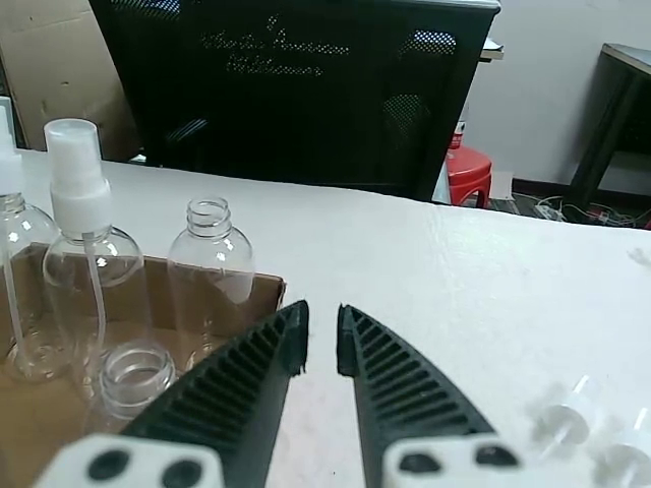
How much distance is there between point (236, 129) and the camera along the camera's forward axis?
64.9 cm

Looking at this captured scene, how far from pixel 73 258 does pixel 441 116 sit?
47.9 cm

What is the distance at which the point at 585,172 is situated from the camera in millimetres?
2267

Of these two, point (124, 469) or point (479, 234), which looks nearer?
point (124, 469)

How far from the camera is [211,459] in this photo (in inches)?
2.88

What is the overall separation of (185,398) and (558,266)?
42.2 cm

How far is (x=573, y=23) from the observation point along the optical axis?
76.71 inches

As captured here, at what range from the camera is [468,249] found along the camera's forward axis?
43.9 cm

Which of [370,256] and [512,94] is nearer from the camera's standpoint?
[370,256]

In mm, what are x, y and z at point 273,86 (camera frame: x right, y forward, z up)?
(-78, 591, 203)

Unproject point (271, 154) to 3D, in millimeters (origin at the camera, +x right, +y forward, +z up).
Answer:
(-91, 666, 132)

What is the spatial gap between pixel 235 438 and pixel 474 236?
0.415m

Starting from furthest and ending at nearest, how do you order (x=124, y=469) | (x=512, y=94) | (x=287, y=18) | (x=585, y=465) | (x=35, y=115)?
(x=512, y=94) > (x=35, y=115) > (x=287, y=18) > (x=585, y=465) > (x=124, y=469)

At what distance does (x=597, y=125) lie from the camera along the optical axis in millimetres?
2162

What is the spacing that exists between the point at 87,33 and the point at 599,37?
1983mm

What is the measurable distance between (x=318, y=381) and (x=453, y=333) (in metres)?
0.108

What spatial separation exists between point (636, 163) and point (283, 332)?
8.389 feet

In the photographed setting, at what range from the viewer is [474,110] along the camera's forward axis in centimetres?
223.2

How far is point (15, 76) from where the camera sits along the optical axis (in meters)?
1.151

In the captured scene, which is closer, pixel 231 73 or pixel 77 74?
pixel 231 73

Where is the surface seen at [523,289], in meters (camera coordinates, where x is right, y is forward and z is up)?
(0.163, 0.396, -0.039)

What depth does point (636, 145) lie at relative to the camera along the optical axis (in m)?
2.111

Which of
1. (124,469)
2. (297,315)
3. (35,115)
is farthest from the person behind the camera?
(35,115)
